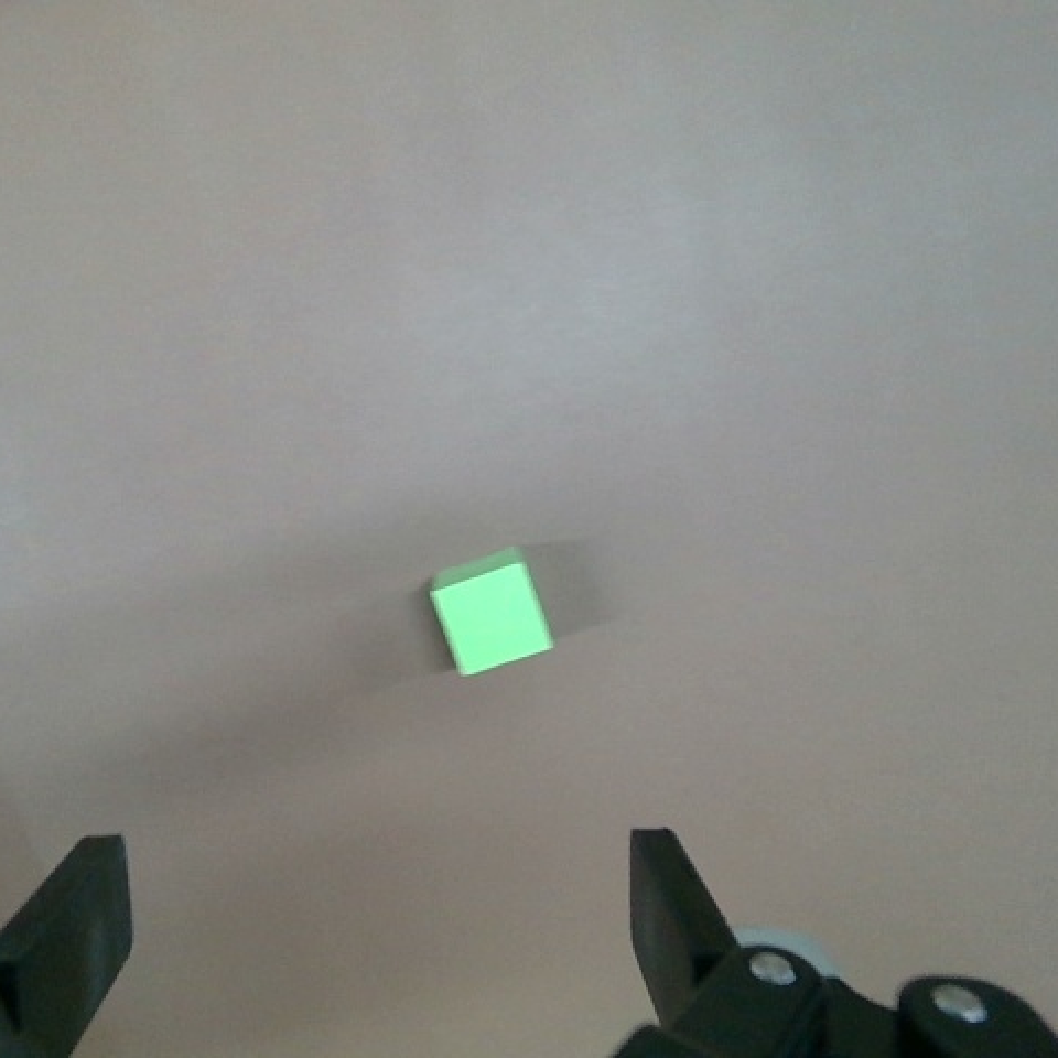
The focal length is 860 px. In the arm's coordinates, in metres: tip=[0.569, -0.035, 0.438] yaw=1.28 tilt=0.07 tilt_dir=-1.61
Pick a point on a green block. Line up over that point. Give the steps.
Green block: pixel (494, 616)
Going straight down, the gripper lands at: (460, 534)
Offset right in the image: about 0.024 m
Offset up in the image: about -0.045 m
Image right, in the arm's axes = (cos(yaw), sin(yaw)) = (cos(1.28), sin(1.28)) = (0.287, 0.958)
Image up, in the arm's axes = (-sin(yaw), cos(yaw)) = (-0.958, 0.287)
Move = offset right * image right + offset up * image up = 0.024 * (0.287, 0.958) + (-0.045) * (-0.958, 0.287) = (0.050, 0.010) m
New position = tip + move = (0.569, -0.035) + (0.050, 0.010) = (0.619, -0.025) m
Distance to move = sqrt(0.050^2 + 0.010^2) = 0.051 m
Lined up to begin with (within 0.02 m)? 0.051 >= 0.02, so no
